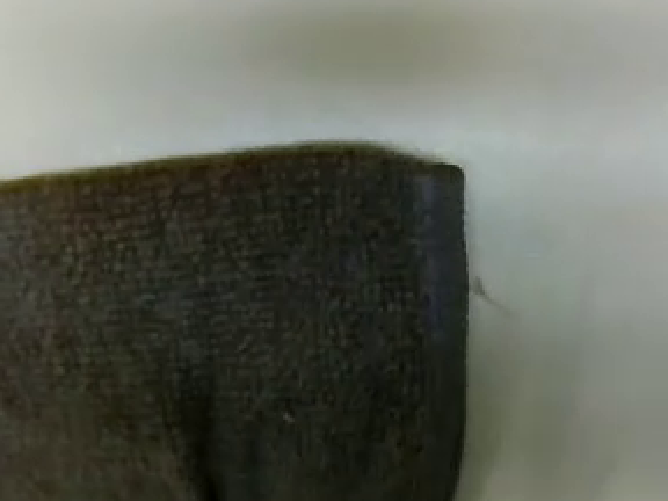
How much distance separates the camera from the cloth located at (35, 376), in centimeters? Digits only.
14

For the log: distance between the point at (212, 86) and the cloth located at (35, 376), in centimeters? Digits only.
6

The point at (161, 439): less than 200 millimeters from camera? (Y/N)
Y.

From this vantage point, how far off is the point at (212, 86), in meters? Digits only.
0.14

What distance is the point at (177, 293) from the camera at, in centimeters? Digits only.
14

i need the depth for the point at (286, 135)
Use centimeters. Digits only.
14

